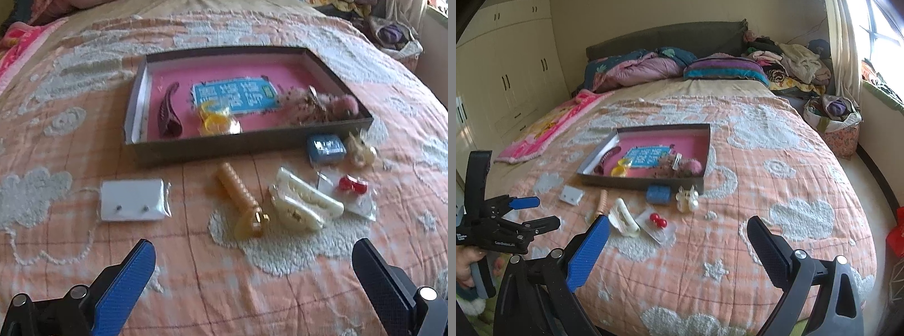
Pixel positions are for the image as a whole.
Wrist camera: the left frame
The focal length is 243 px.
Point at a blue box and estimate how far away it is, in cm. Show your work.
Pixel: (326, 147)
Opposite edges: (324, 134), (327, 165)
Span in the image = √((327 - 324)² + (165 - 134)²) = 31 px
Actual span ≈ 3.6 cm
Distance = focal length · actual span / span in the image = 243 · 3.6 / 31 = 28.2 cm
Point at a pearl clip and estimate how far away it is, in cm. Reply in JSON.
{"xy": [361, 150], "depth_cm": 27.5}
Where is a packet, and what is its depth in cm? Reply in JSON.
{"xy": [351, 187], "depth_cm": 24.8}
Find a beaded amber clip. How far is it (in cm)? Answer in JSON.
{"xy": [243, 199], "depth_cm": 22.2}
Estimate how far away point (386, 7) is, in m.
1.297
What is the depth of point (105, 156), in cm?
24.8
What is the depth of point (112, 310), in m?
0.065
